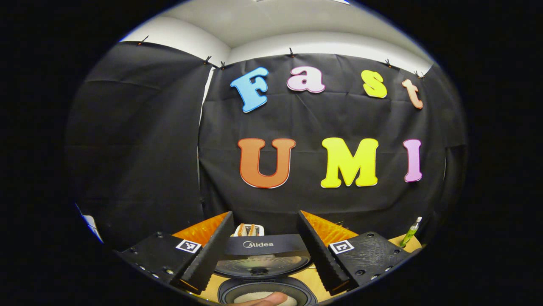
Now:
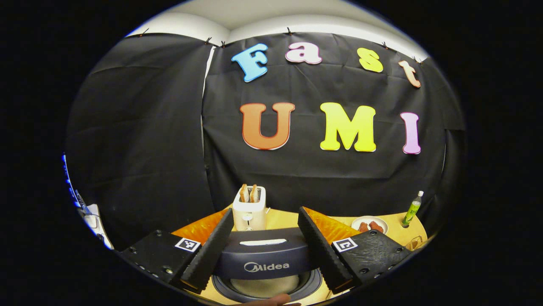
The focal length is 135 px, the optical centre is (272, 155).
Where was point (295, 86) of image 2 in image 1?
[296, 119]
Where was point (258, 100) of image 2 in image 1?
[257, 134]
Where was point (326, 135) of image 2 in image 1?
[328, 173]
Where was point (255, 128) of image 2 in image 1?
[253, 165]
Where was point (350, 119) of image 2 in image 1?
[352, 154]
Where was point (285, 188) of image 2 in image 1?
[283, 225]
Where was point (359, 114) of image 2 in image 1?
[361, 148]
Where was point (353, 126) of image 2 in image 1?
[355, 162]
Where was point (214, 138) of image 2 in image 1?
[210, 173]
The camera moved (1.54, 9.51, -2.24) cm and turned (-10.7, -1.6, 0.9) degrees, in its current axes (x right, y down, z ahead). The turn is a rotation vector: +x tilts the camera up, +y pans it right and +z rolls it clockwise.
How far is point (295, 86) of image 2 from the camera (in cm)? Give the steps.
Match in image 1: (296, 119)
Lens distortion: too large to triangulate
Estimated depth ≈ 66.3 cm
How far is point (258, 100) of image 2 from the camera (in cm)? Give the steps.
Match in image 1: (257, 134)
Lens distortion: too large to triangulate
Estimated depth ≈ 70.9 cm
